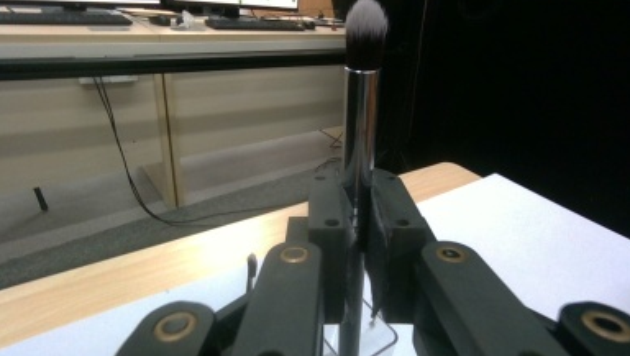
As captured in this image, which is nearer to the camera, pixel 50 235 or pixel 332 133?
pixel 50 235

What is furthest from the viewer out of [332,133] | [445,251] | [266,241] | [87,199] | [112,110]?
[332,133]

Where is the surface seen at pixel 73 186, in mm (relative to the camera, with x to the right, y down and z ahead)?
(-1128, 38, 1662)

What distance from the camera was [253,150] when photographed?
216.4 centimetres

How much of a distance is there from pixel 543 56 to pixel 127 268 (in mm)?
1173

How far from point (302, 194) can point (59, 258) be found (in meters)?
1.030

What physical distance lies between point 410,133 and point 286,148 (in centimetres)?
88.0

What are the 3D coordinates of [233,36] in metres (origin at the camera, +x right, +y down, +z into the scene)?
(-0.308, -0.537, 1.350)

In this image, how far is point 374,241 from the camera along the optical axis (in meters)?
0.086

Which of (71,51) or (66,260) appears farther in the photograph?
(66,260)

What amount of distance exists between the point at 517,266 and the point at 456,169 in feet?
0.984

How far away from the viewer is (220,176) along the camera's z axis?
187.6 cm

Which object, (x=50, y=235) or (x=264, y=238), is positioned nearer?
(x=264, y=238)

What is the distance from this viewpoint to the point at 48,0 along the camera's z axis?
135.1 cm

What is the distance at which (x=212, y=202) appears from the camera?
167.2 centimetres

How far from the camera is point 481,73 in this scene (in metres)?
1.221

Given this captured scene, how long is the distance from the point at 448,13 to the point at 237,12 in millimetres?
976

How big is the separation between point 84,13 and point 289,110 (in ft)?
2.900

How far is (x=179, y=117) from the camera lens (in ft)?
4.678

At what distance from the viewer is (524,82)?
1.091m

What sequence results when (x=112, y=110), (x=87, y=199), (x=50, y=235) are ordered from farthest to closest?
(x=87, y=199)
(x=50, y=235)
(x=112, y=110)

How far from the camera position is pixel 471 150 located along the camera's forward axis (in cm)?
132.0

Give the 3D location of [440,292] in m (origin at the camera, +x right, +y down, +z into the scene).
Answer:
(0.022, 0.020, 0.062)
